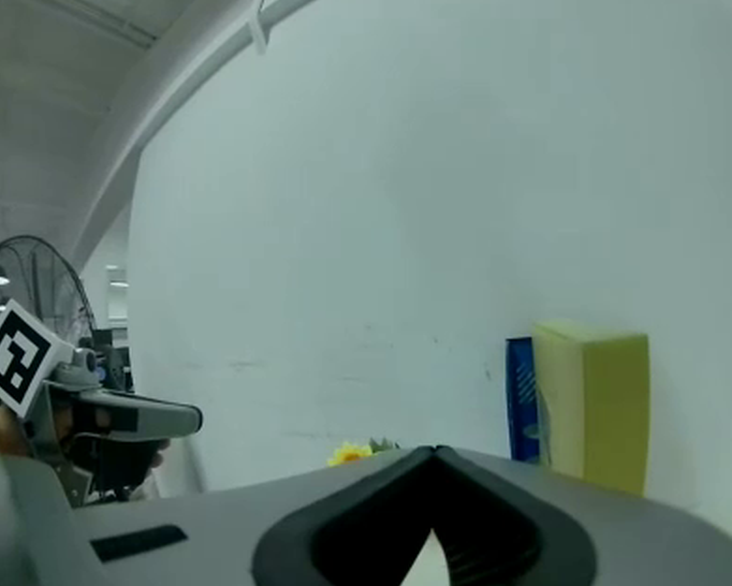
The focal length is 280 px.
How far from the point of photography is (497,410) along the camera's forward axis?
354mm

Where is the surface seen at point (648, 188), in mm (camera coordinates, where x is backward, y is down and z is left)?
(-256, -157, -373)

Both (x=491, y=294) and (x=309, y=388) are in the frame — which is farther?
(x=309, y=388)

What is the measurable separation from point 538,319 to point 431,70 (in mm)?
485

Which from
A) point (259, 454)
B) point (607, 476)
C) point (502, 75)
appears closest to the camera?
point (607, 476)

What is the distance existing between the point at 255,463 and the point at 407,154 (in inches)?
29.84

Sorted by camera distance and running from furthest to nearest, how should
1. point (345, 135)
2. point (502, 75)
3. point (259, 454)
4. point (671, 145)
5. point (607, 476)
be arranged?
point (259, 454) > point (345, 135) > point (502, 75) > point (671, 145) > point (607, 476)

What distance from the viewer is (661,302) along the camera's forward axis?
0.242 meters

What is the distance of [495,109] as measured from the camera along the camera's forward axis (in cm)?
38.3

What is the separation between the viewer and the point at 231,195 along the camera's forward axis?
727 mm

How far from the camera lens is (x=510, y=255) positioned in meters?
0.361

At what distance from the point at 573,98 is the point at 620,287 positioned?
0.304 meters

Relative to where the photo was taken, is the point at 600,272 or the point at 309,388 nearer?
the point at 600,272

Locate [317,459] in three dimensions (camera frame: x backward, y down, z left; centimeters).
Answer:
(-52.4, 33.0, 11.0)

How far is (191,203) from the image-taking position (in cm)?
85.5

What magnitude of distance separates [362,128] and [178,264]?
719 millimetres

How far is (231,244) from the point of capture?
0.705 meters

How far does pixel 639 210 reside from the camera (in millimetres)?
264

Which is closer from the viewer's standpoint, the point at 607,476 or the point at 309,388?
the point at 607,476

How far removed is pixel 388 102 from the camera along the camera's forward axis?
0.492m

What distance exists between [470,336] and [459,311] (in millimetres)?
40

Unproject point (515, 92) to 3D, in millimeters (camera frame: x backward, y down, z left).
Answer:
(-365, -333, -223)

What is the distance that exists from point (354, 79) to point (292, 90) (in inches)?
7.64
